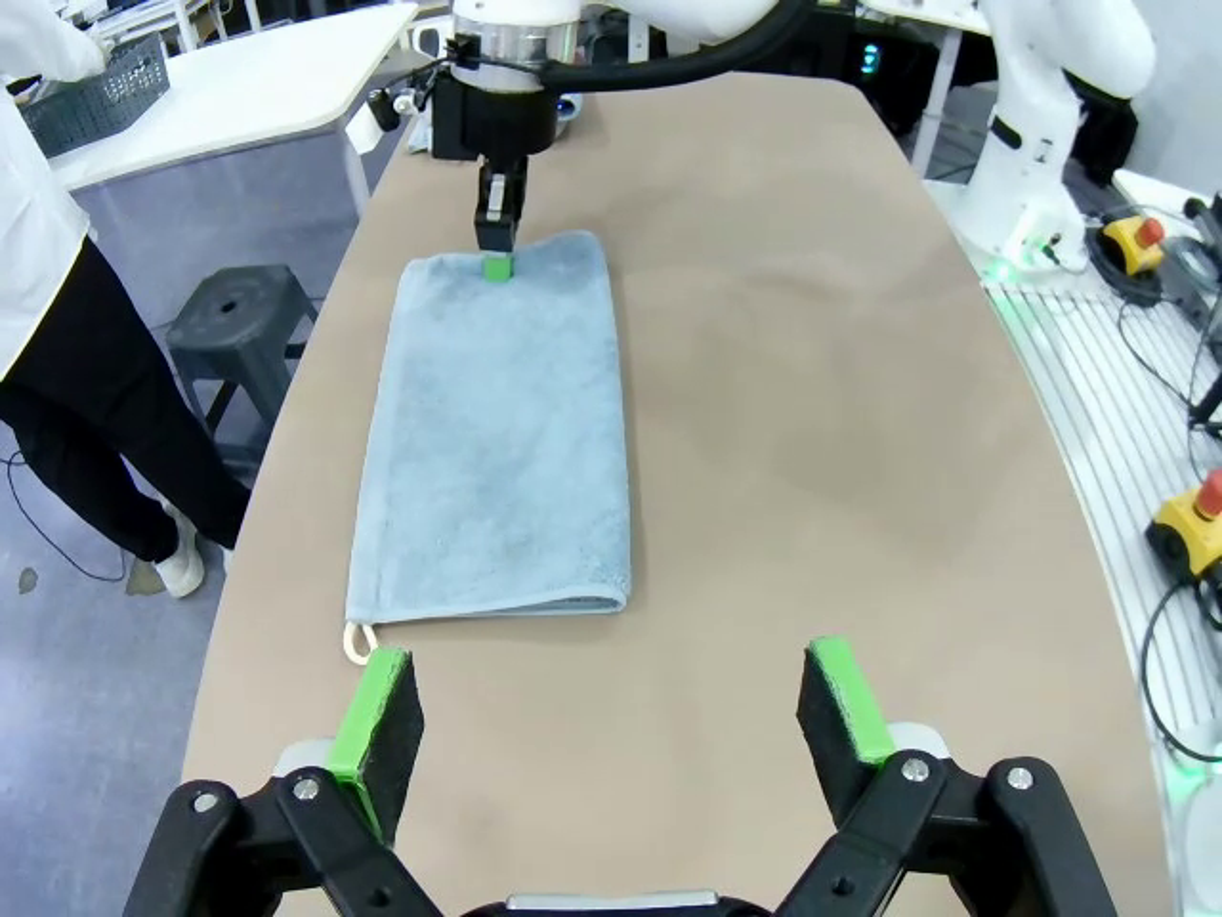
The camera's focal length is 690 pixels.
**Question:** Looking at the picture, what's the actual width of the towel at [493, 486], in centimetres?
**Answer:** 17.8 cm

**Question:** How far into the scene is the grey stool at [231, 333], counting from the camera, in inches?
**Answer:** 48.5 in

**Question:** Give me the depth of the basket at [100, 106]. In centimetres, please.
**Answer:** 87.0 cm

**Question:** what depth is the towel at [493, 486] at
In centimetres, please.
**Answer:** 44.5 cm

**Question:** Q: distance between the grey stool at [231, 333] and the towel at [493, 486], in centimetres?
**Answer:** 107.9 cm

